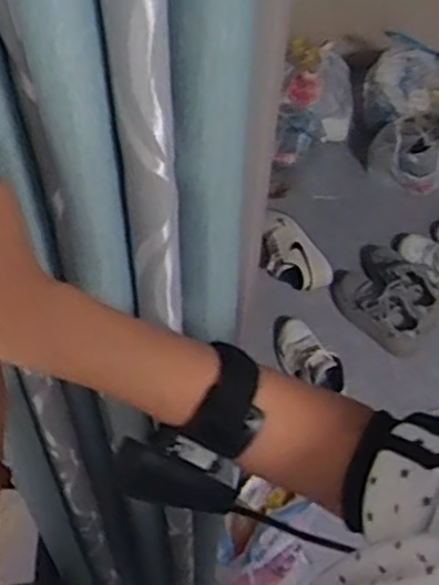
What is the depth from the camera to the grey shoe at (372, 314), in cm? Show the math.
Edges: (335, 274), (413, 352)
Physical size parallel to the image plane ≈ 27.1 cm
Size in pixels = √((413 - 335)² + (352 - 274)²) = 110 px
Focal length ≈ 710 px
Distance = focal length × physical size / size in pixels = 710 × 27.1 / 110 = 174.9 cm
